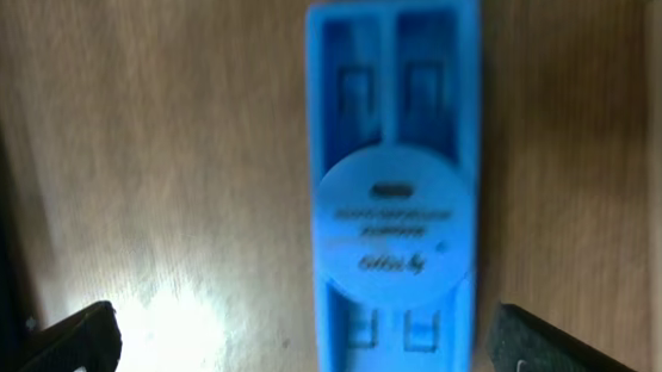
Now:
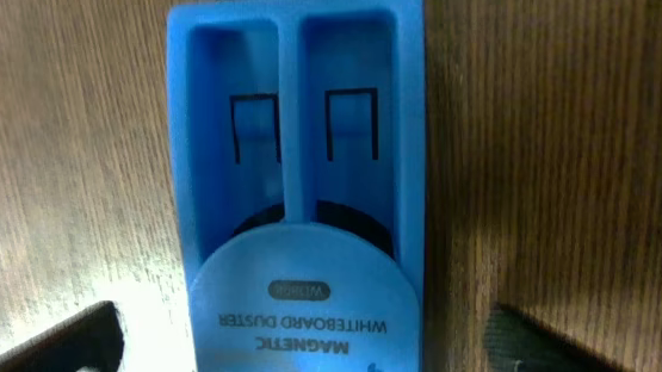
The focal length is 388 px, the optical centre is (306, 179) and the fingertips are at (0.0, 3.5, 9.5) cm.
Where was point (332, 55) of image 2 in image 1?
[413, 38]
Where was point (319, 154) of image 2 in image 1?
[401, 104]
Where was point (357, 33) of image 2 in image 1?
[430, 23]
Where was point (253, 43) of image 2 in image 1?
[357, 31]
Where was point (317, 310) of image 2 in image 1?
[404, 205]
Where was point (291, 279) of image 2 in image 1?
[387, 182]
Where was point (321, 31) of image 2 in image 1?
[407, 22]
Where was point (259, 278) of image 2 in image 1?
[365, 182]
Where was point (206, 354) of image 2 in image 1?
[324, 239]
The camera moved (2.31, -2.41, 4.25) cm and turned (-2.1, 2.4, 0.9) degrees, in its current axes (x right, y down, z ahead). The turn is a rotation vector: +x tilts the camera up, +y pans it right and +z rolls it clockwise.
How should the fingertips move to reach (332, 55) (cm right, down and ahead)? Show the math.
Same point in image 1: (413, 38)
Lens distortion: small
Without the rotation = (413, 38) rotated by (2.1, -2.4, -0.9) degrees = (395, 22)
Shift in x = 395 - 332 = 63 px
Pixels from centre = 395 - 306 = 89 px
Depth = (focal length * move right - pixels from centre * move ahead) / shift = (388 * 2.31 - 89 * 4.25) / 63 = (896.28 - 378.25) / 63 = 518.03 / 63 = 8.2 cm
Right of the camera = (x - centre x) * depth / focal length = (332 - 306) * 8.2 / 388 = 0.5 cm
Down from the camera = (y - centre y) * depth / focal length = (55 - 179) * 8.2 / 388 = -2.6 cm
From the fingertips = (right, down, depth) - fingertips = (0.5, -2.6, 8.2) - (0.0, 3.5, 9.5) = (0.5, -6.1, -1.3) cm
Between the fingers? no
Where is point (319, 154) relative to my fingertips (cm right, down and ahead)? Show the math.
Same point in image 1: (401, 104)
Lens distortion: small
Without the rotation = (401, 104) rotated by (2.1, -2.4, -0.9) degrees = (383, 89)
Shift in y = 89 - 154 = -65 px
Pixels from centre = 89 - 179 = -90 px
Depth = (focal length * move down - pixels from centre * move ahead) / shift = (388 * (-2.41) - (-90) * 4.25) / (-65) = (-935.08 - (-382.5)) / (-65) = -552.58 / (-65) = 8.5 cm
Right of the camera = (x - centre x) * depth / focal length = (319 - 306) * 8.5 / 388 = 0.3 cm
Down from the camera = (y - centre y) * depth / focal length = (154 - 179) * 8.5 / 388 = -0.5 cm
From the fingertips = (right, down, depth) - fingertips = (0.3, -0.5, 8.5) - (0.0, 3.5, 9.5) = (0.3, -4.0, -1.0) cm
Between the fingers? no
